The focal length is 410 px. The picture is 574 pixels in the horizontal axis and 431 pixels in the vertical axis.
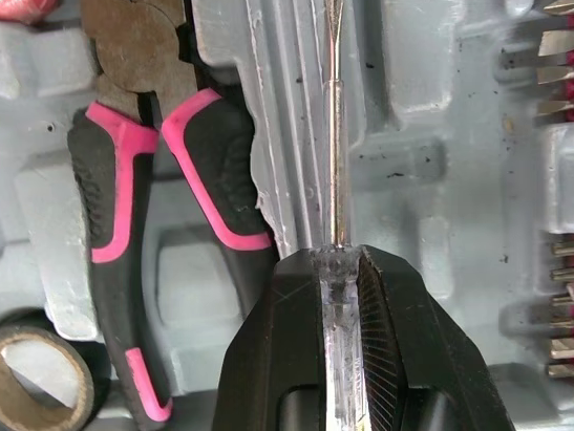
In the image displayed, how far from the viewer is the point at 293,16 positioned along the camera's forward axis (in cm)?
10.1

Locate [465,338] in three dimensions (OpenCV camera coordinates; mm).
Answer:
(29, 20, 65)

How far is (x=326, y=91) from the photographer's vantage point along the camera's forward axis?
10.1 centimetres

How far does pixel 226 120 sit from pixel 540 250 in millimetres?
95

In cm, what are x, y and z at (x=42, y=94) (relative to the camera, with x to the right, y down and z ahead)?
(-6.6, -3.3, 11.5)

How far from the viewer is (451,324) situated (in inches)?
2.63

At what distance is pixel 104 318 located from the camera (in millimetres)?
121

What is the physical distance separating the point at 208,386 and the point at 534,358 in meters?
0.104

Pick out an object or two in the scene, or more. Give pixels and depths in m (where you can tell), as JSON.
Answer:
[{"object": "tape roll", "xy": [29, 381], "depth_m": 0.140}, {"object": "clear-handled screwdriver", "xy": [336, 135]}]

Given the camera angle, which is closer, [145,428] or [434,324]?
[434,324]

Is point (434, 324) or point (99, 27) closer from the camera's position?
point (434, 324)

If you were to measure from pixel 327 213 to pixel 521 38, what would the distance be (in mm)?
67

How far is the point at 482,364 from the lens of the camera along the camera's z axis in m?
0.060

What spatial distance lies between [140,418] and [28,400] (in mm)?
45

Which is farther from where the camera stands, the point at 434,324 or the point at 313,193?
the point at 313,193

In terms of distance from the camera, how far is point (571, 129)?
0.337 ft

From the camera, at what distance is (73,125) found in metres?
0.113

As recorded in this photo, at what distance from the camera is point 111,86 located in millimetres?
109
